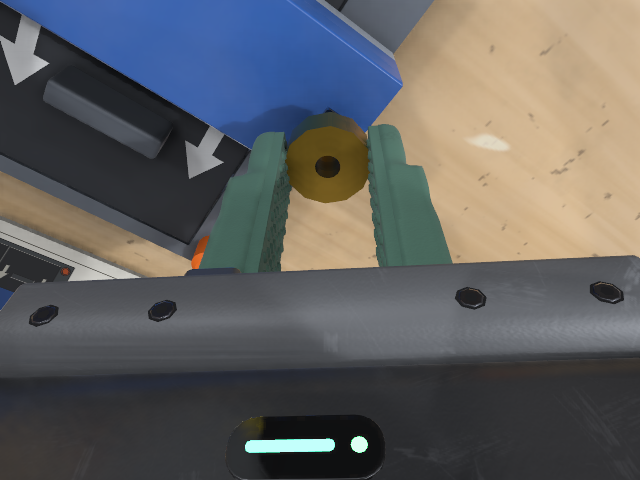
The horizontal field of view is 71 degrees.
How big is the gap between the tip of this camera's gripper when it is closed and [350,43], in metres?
0.041

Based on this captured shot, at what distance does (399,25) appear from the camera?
0.635 ft

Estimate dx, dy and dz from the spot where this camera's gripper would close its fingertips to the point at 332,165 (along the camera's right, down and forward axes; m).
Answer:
(0.002, 0.004, 0.001)

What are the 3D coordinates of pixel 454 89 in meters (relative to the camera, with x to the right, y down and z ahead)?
(0.069, -0.077, 0.230)

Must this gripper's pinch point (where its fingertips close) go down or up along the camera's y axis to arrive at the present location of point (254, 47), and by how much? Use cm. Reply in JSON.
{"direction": "up", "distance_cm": 3.9}

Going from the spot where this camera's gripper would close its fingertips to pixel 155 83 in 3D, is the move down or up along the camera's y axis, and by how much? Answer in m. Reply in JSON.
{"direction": "up", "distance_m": 0.029}

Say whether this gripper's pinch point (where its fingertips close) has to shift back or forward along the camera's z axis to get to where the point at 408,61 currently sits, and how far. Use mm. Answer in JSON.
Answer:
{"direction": "forward", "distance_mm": 61}

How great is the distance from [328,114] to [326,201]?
0.030 meters

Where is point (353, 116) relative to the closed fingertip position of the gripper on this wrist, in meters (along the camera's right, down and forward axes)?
(0.010, -0.018, 0.017)

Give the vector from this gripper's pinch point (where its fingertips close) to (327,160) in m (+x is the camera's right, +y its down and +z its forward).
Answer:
(0.000, 0.002, 0.004)

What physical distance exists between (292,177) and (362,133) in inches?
1.12

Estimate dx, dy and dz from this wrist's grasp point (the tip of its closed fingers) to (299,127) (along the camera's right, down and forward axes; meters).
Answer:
(-0.010, -0.007, -0.008)

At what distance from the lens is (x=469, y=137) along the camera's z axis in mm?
247

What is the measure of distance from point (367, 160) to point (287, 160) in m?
0.027

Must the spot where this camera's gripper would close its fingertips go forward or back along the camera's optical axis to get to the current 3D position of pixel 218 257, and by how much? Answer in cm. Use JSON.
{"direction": "back", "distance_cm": 5.7}

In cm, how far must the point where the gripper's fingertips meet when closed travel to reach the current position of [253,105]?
3.9

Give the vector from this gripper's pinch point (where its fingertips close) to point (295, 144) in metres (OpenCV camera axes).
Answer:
(-0.011, -0.001, -0.013)

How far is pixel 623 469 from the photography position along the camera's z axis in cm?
4.9

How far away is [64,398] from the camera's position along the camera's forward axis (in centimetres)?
6.2

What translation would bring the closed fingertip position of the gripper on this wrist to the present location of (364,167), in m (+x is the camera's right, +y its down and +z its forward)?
(0.012, 0.006, -0.008)
